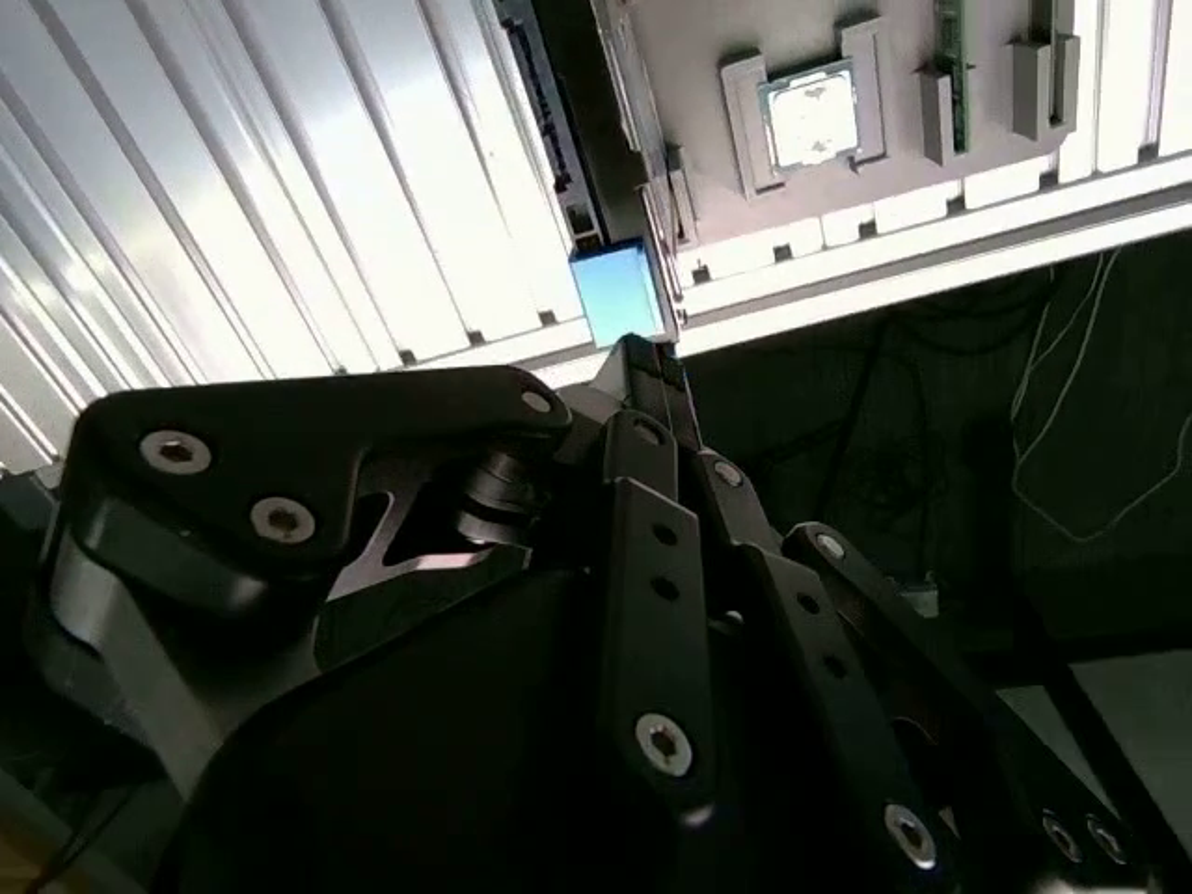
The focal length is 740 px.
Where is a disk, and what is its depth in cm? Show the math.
Position in the image: (615, 295)
Endpoints: (581, 304), (655, 285)
Size in pixels = sqrt((655 - 581)^2 + (304 - 285)^2) = 76 px
Physical size: about 2.1 cm
Distance from the camera = focal length * physical size / size in pixels = 740 * 2.1 / 76 = 20.4 cm
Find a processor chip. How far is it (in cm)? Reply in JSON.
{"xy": [811, 116], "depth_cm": 30.0}
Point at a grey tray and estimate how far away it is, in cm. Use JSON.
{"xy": [745, 209], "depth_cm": 33.4}
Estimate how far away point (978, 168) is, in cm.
32.0
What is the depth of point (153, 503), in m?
0.067
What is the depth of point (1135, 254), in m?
1.182
